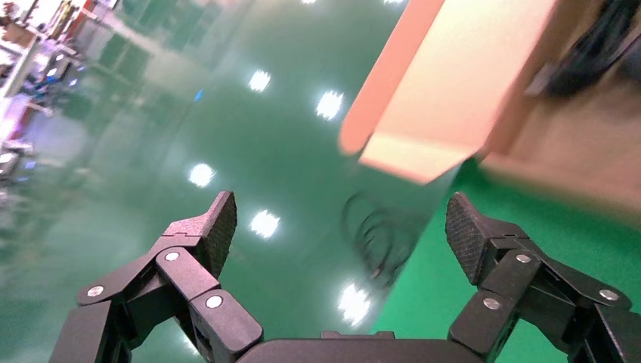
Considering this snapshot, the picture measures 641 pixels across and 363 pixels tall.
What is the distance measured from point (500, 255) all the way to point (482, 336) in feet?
0.16

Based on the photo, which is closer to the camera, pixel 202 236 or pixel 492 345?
pixel 492 345

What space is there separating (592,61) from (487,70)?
86 mm

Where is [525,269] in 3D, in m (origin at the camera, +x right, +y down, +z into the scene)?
(0.061, 0.025, 0.098)

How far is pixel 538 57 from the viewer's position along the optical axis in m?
0.31

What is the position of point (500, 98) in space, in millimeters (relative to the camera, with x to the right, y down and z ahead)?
(168, -81, 305)

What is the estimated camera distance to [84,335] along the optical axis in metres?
0.08

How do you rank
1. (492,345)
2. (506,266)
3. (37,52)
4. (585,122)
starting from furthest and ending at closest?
1. (37,52)
2. (585,122)
3. (506,266)
4. (492,345)

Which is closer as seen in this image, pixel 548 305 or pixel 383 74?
pixel 548 305

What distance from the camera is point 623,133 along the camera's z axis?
0.924 feet

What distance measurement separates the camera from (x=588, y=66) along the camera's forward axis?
0.30 metres

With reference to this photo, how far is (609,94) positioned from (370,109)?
23.9 centimetres

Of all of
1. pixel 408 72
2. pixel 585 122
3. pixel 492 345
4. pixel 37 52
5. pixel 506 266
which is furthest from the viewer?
pixel 37 52

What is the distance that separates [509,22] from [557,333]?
1.110 feet

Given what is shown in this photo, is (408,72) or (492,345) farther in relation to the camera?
(408,72)

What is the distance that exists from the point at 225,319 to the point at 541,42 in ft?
1.18

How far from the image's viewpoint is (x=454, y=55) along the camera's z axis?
372mm

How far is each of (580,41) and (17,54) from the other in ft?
13.04

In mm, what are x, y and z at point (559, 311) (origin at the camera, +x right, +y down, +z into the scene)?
(70, 37, 96)

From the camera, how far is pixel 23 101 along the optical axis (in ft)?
9.87

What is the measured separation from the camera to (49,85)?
3073 millimetres

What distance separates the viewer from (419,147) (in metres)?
0.34

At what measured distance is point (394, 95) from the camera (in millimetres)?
423
